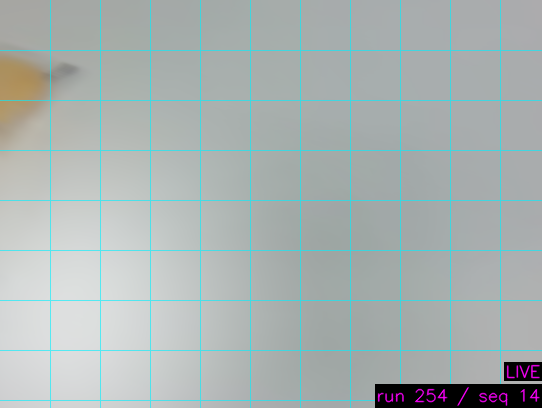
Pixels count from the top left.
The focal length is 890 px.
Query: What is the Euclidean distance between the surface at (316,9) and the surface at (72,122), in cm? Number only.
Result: 18.7
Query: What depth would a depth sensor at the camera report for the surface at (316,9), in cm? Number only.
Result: 61.5
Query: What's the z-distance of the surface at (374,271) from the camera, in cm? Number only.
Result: 46.4
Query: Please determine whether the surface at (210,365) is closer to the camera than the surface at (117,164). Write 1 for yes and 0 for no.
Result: 1
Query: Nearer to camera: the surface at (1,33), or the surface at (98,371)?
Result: surface at (98,371)
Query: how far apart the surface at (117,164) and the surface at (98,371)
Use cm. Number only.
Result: 14.1
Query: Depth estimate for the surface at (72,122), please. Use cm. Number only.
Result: 54.8
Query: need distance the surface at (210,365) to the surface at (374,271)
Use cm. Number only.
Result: 9.8
